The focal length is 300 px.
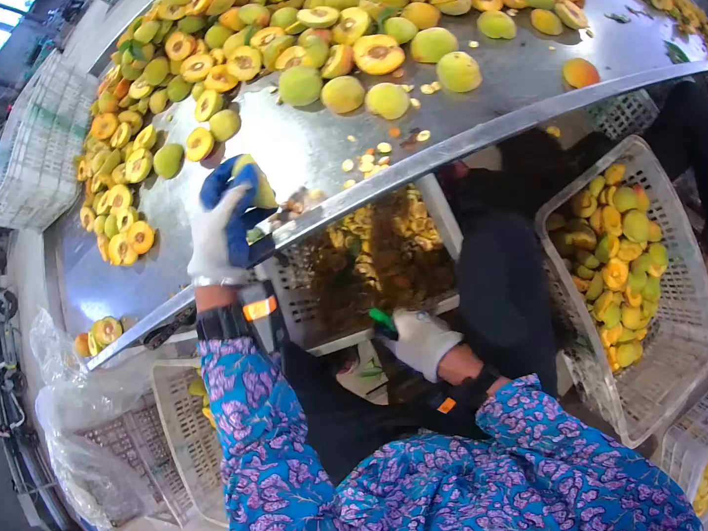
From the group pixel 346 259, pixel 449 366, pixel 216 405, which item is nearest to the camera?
pixel 216 405

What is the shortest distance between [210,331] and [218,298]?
0.115 feet

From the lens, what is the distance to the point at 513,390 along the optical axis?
291 mm

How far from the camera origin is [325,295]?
27.90 inches

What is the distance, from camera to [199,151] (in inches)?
16.47

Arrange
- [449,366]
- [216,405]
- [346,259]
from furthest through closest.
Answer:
[346,259]
[449,366]
[216,405]

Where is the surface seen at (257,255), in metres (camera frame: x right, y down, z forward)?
(-0.114, -0.013, 0.348)

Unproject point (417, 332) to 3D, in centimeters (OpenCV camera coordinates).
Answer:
(8.1, 8.3, 37.1)

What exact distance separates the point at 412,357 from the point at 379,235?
1.260 feet

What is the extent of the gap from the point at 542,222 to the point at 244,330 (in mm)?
449

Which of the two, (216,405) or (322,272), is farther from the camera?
(322,272)

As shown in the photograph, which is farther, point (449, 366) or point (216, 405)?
point (449, 366)

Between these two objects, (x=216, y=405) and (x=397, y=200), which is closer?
(x=216, y=405)

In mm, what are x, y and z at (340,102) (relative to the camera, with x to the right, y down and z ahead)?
(-16, -217, 360)

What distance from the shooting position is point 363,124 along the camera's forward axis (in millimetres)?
367

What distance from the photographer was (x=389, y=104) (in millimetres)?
346

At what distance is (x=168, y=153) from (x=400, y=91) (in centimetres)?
40.2

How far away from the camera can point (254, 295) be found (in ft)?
0.910

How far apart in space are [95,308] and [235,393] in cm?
58.9

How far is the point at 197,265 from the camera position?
28.1 centimetres

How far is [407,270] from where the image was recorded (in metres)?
0.647

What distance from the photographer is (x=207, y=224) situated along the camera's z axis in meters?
0.275

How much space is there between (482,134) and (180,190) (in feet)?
1.550
